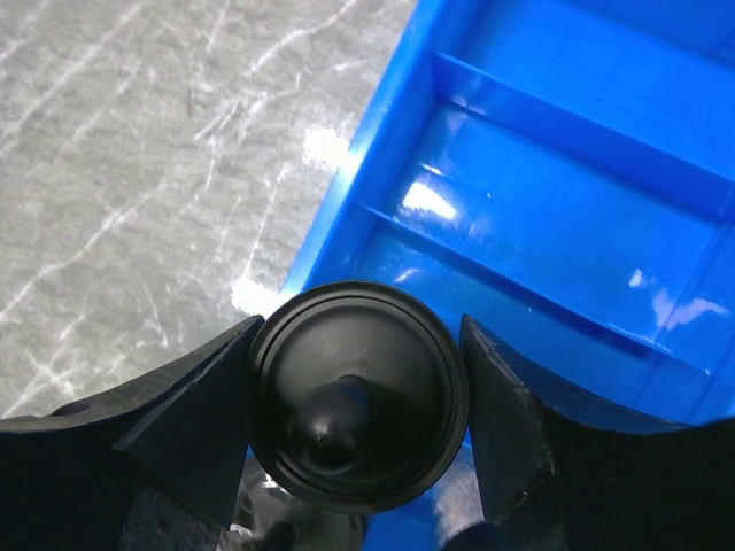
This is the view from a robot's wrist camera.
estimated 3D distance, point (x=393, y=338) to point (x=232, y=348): 0.042 m.
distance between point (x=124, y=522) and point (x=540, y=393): 0.074 m.
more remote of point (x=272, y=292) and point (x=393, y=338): Point (x=272, y=292).
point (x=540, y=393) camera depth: 0.085 m.
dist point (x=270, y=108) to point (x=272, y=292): 0.121 m.
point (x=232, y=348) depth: 0.117 m.
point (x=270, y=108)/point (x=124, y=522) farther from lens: Point (x=270, y=108).
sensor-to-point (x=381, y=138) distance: 0.204 m.
